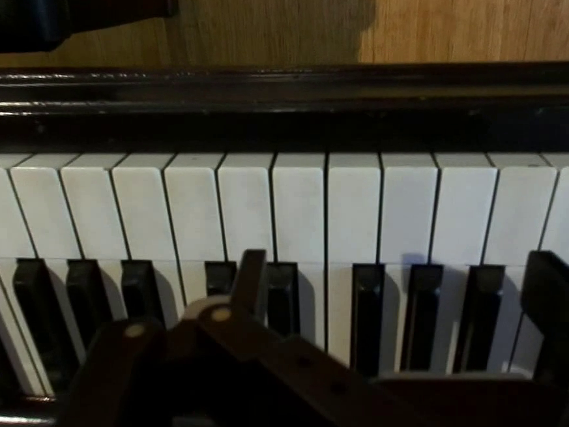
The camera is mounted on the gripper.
How much farther pixel (x=489, y=35) is than pixel (x=164, y=138) from the camera: 62.1 cm.
From the viewpoint of this photo, the keys at (x=299, y=213) are 21.2 cm away.
The distance from the camera to pixel (x=36, y=218) comes out to 22.7 cm.
From the lens, pixel (x=106, y=404) is about 8.6 cm away.
Comparing pixel (x=159, y=249) with pixel (x=480, y=167), the object at greater depth is pixel (x=159, y=249).
